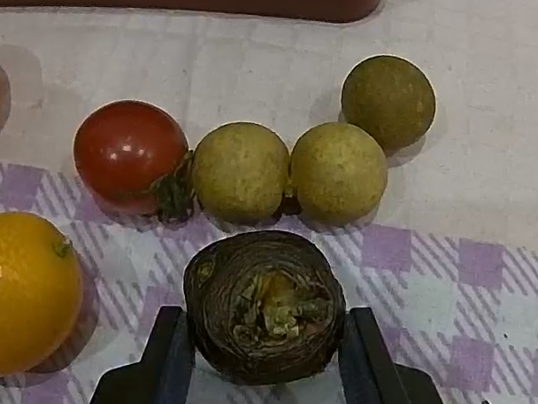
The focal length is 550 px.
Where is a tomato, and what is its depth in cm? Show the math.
Position in the image: (131, 155)
Opposite edges: (132, 101), (132, 212)
Apparent span = 212 - 101 = 111 px
Actual span ≈ 2.6 cm
Depth = focal length × actual span / apparent span = 550 × 2.6 / 111 = 12.9 cm
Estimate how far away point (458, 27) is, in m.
0.16
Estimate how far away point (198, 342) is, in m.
0.11
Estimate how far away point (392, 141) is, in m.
0.13
